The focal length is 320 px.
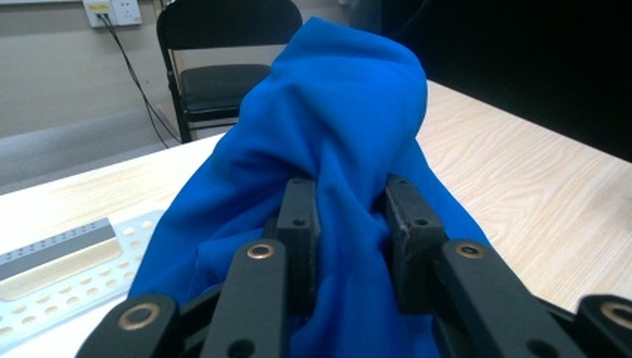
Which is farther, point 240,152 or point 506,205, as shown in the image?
point 506,205

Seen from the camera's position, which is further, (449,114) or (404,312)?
(449,114)

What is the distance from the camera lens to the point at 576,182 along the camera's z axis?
1.484 feet

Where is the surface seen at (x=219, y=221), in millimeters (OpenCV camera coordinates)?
(-35, 15, 116)

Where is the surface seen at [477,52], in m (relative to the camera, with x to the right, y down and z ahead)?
(0.578, -0.453, 1.153)

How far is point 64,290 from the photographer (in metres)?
0.253

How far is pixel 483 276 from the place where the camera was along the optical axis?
0.062 m

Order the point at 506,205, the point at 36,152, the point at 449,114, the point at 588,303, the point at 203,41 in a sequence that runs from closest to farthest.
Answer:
1. the point at 588,303
2. the point at 506,205
3. the point at 449,114
4. the point at 203,41
5. the point at 36,152

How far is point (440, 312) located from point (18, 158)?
1720mm

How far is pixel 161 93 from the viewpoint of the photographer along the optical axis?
4.582ft

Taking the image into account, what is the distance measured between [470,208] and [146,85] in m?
1.382

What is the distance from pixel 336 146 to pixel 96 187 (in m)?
0.408

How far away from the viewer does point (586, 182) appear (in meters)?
0.453

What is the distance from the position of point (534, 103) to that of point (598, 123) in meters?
0.196

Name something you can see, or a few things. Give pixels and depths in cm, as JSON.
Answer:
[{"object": "blue cloth", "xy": [336, 140], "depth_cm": 9.5}]

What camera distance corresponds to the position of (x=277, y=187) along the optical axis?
0.112 meters

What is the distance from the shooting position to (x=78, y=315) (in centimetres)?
26.3

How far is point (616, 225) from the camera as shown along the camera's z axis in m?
0.388
